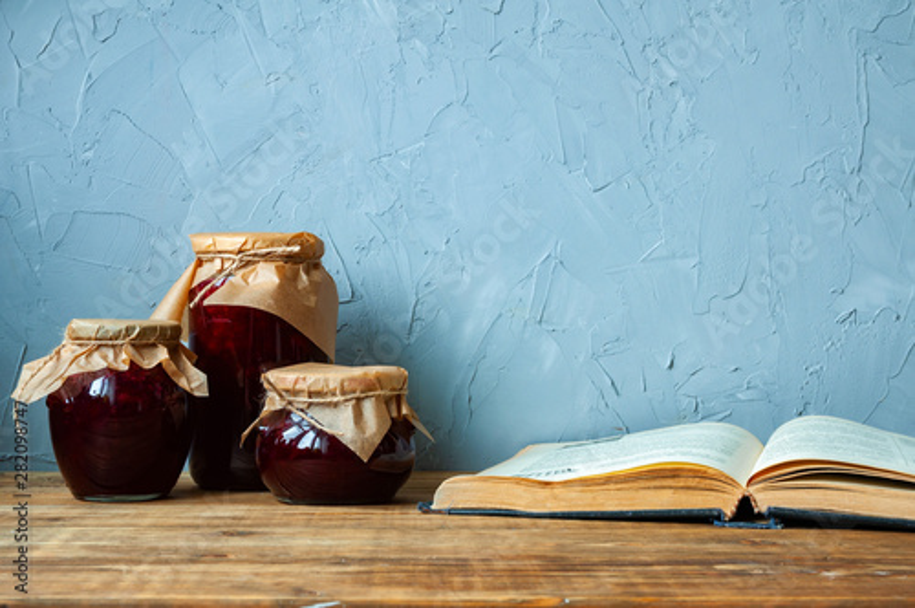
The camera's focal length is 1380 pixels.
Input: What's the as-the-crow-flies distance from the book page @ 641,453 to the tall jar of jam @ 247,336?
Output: about 25.0 centimeters
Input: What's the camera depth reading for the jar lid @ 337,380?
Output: about 79.0 centimeters
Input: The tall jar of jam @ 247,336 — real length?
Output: about 16.2 centimeters
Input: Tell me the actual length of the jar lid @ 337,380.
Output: about 8.1 centimeters
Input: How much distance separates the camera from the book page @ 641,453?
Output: about 80.3 centimeters
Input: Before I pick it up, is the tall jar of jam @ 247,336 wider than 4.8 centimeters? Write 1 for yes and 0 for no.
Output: 1
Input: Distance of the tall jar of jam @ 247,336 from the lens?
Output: about 85.3 centimeters
